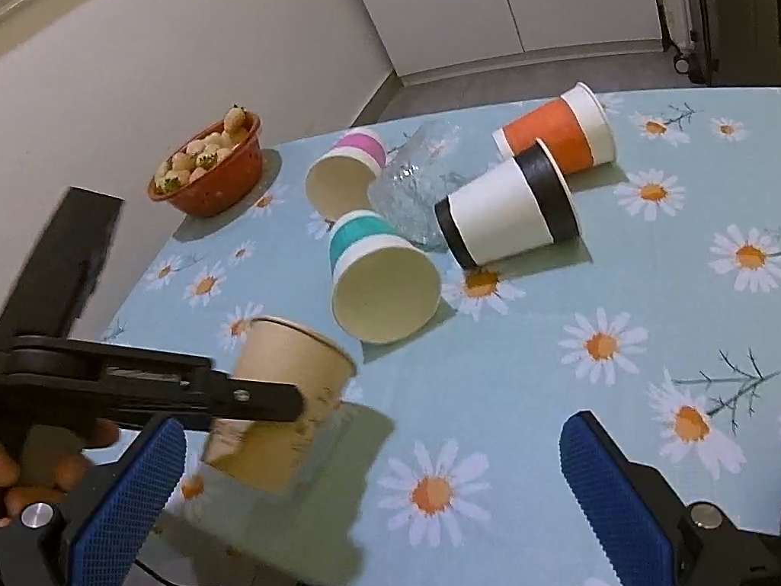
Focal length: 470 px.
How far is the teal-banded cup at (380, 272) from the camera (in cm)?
31.3
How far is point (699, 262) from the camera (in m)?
0.260
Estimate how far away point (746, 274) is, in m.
0.235
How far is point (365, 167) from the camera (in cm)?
40.6
